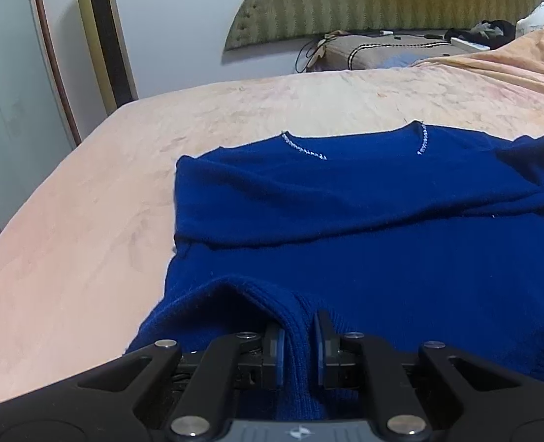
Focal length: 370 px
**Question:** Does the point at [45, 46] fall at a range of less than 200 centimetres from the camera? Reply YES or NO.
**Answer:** YES

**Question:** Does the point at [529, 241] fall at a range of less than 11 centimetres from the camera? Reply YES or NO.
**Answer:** NO

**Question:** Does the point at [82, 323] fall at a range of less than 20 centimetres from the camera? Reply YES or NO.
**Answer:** NO

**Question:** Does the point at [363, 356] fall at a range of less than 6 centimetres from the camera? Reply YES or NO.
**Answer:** NO

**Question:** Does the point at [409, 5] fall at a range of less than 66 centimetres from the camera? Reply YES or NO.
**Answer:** NO

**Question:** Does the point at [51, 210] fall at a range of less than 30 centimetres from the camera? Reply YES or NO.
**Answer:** NO

